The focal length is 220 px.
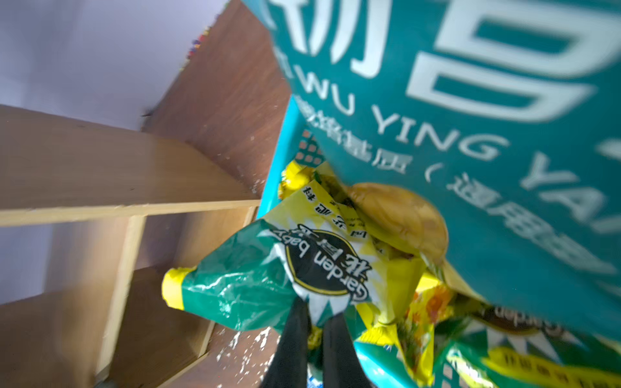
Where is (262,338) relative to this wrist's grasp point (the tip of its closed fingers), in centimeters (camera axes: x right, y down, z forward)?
(-8.2, 17.2, 25.5)

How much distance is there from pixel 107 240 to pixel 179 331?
10.91 inches

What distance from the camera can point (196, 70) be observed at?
0.458 m

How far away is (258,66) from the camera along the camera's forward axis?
1.208 ft

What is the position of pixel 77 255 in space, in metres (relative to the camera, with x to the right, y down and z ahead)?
(-0.305, 0.080, 0.284)

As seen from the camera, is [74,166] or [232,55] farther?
[232,55]

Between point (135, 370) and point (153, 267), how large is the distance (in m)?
0.217

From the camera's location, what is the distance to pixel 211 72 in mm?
432

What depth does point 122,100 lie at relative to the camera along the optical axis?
519mm

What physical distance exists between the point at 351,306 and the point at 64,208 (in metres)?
0.223

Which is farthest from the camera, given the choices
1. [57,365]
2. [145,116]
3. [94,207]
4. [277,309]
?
[145,116]

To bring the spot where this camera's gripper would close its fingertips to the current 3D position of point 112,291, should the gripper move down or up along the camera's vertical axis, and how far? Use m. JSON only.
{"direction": "down", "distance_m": 0.048}

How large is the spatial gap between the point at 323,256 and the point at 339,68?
0.236 ft

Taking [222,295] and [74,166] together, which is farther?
[74,166]

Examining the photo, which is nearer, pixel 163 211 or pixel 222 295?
pixel 222 295

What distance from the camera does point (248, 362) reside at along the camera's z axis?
363 mm

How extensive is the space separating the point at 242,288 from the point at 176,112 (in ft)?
1.733

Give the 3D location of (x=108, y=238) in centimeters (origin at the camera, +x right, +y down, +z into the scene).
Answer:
(-21.8, 4.9, 23.3)

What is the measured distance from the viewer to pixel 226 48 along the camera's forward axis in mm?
411

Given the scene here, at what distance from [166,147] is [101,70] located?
0.253 m

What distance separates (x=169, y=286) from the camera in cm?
9.6

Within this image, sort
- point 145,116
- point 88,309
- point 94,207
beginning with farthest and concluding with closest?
point 145,116 → point 88,309 → point 94,207

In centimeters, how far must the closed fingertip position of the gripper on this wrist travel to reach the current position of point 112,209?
20.7

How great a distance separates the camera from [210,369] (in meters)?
0.409

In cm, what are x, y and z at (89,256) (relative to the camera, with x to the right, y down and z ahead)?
(-26.8, 7.5, 26.2)

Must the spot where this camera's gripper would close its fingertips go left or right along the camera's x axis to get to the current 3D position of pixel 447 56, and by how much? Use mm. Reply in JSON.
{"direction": "right", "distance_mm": 21}

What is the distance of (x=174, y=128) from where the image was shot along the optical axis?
1.621 ft
